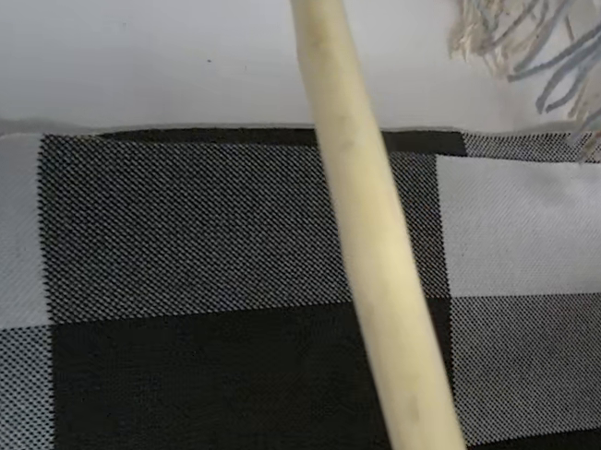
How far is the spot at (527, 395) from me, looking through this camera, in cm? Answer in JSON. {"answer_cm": 30.7}
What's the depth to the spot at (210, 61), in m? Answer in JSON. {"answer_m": 0.345}
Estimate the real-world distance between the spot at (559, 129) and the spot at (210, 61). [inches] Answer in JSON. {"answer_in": 7.6}
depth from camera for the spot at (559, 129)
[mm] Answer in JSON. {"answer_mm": 363}
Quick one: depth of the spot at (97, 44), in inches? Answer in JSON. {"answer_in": 13.4}
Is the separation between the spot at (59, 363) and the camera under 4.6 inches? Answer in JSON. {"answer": false}
